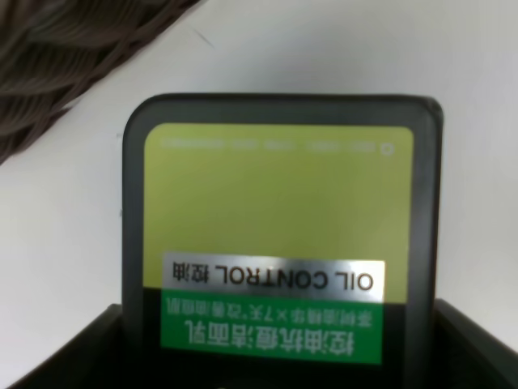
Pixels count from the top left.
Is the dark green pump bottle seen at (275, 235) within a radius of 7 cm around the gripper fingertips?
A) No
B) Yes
B) Yes
